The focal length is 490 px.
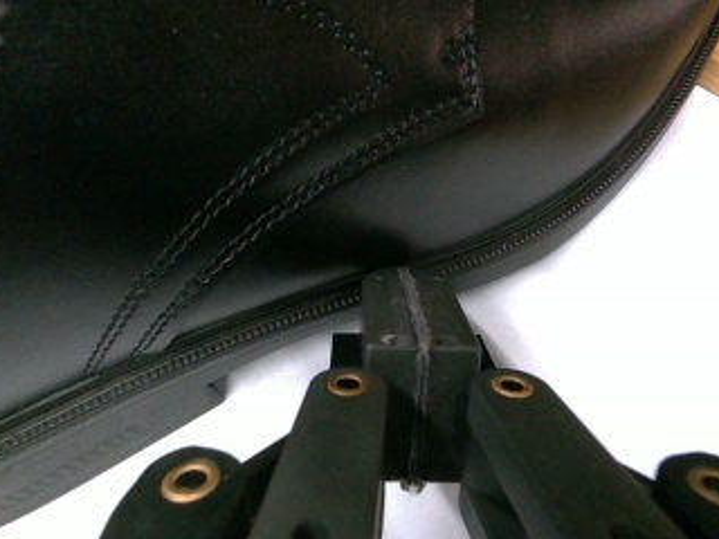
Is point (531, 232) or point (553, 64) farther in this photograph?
point (531, 232)

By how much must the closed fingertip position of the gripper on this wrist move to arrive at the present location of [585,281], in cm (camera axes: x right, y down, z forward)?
(5.1, -0.3, 1.3)

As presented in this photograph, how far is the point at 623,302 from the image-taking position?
4.81 inches

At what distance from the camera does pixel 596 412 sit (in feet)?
0.36

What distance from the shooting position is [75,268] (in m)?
0.07

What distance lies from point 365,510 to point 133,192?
50 mm

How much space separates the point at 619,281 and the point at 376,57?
0.291 feet

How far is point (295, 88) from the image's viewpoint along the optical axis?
7.0 centimetres

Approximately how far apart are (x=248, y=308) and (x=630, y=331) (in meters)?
0.09

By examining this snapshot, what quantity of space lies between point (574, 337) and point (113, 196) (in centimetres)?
10.4

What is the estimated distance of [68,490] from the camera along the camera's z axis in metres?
0.11

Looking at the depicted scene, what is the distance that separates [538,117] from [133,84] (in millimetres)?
76

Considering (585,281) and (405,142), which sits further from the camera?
(585,281)

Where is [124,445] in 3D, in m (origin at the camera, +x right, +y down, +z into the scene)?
(-0.053, 0.040, 0.109)

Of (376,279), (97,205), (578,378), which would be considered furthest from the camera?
(578,378)

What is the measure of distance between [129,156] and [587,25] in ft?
0.29

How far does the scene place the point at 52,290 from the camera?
0.230 feet

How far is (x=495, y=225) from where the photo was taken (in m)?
0.11

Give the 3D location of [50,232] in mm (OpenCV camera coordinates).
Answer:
(-41, -5, 64)

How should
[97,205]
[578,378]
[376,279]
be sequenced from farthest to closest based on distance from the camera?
[578,378], [376,279], [97,205]

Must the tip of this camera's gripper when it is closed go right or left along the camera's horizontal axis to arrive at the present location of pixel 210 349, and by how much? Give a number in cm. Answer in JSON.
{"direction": "left", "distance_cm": 3.6}

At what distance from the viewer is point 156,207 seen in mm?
70

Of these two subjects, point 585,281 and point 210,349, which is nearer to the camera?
point 210,349

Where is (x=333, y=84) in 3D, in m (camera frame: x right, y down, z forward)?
(-0.004, -0.028, 0.072)

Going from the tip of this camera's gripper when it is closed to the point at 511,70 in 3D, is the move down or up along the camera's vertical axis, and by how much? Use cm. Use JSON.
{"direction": "up", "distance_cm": 4.3}

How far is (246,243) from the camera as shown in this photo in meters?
0.08

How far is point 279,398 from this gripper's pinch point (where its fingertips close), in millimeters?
37
